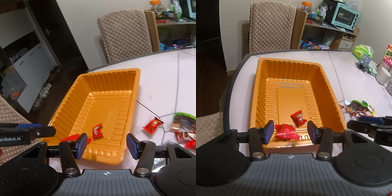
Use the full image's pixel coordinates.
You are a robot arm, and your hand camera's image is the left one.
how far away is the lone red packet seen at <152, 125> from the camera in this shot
24.2 cm
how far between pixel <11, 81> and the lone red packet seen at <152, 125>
233.9 cm
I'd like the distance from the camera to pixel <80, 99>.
40.2 cm
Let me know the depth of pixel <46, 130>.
18.8 cm
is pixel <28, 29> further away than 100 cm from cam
Yes
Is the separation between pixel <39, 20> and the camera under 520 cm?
Yes
